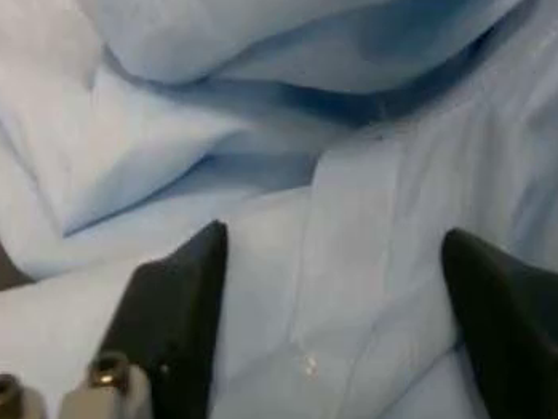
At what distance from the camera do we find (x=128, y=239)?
0.583 feet

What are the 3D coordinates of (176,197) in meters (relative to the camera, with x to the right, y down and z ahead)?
(-0.036, -0.003, 0.182)

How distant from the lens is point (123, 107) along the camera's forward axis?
0.566 feet

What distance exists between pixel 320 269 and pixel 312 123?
40mm

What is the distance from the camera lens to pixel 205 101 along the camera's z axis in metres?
0.172

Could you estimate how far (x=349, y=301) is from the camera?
0.150 m

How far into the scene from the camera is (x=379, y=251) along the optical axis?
150 mm

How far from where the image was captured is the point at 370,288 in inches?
5.87

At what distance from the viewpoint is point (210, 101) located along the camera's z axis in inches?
6.78

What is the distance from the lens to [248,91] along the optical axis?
17.4 cm

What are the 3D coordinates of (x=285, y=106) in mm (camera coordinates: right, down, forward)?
(2, -25, 173)

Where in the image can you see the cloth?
[389, 91]
